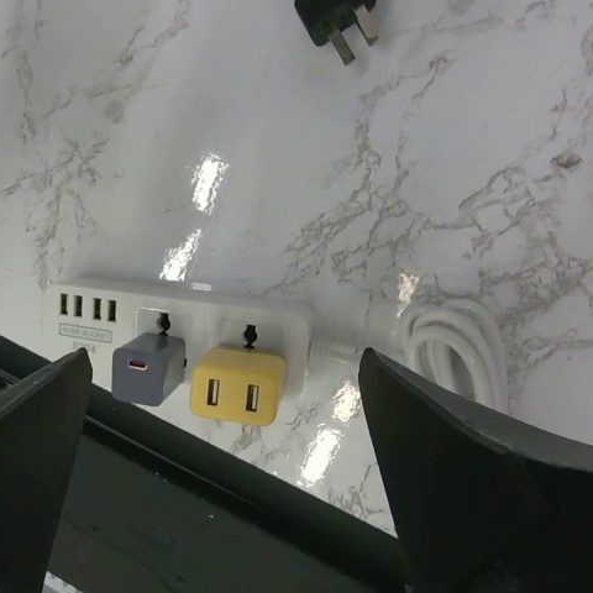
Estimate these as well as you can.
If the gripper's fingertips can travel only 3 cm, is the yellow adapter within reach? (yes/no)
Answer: no
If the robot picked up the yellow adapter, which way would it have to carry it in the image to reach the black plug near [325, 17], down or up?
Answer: up
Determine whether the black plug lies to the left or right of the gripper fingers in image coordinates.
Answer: right
